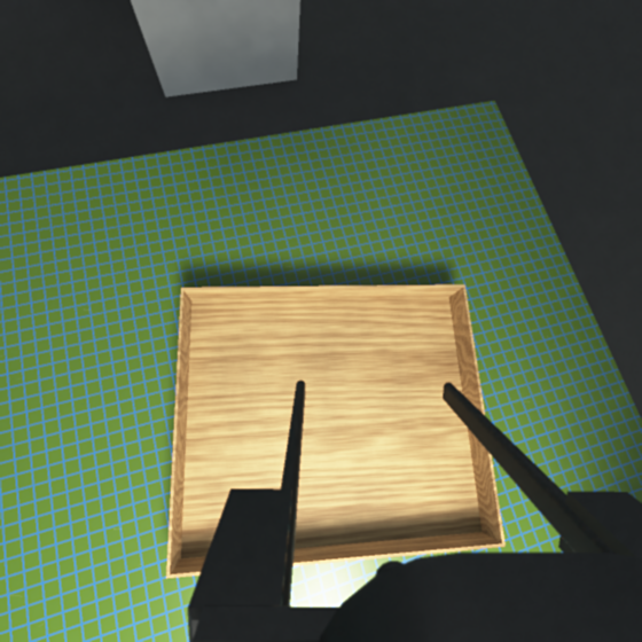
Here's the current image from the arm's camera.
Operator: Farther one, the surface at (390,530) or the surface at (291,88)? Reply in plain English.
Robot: As for the surface at (390,530) and the surface at (291,88), the farther away is the surface at (291,88).
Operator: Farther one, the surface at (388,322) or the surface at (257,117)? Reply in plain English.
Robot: As for the surface at (388,322) and the surface at (257,117), the farther away is the surface at (257,117).
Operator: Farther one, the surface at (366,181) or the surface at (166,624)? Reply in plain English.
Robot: As for the surface at (366,181) and the surface at (166,624), the farther away is the surface at (366,181).
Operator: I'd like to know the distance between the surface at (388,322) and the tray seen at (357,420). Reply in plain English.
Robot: The distance from the surface at (388,322) to the tray seen at (357,420) is 11 cm.
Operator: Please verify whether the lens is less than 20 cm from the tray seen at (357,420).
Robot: no
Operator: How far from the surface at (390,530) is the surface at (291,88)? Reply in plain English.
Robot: The vector from the surface at (291,88) to the surface at (390,530) has a length of 169 cm.
